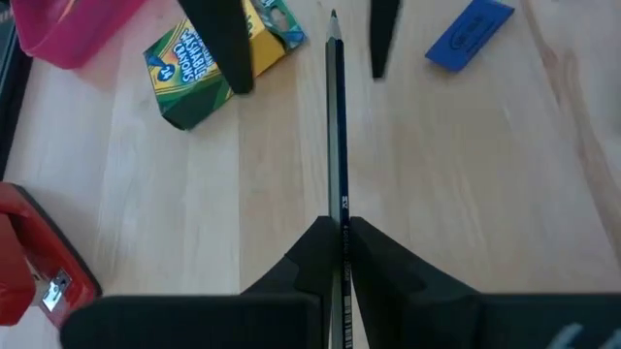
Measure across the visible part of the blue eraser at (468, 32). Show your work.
Physical span ~ 2.1 cm
Edges: (455, 20), (483, 45)
Span in pixels = sqrt((483 - 455)**2 + (45 - 20)**2) = 38 px
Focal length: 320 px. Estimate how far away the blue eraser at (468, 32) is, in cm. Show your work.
Depth = focal length * physical span / span in pixels = 320 * 2.1 / 38 = 17.7 cm
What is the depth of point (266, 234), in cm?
19.0
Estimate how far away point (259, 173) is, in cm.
20.4
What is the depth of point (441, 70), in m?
0.176
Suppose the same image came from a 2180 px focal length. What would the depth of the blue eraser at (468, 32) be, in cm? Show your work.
Depth = focal length * physical span / span in pixels = 2180 * 2.1 / 38 = 120.5 cm
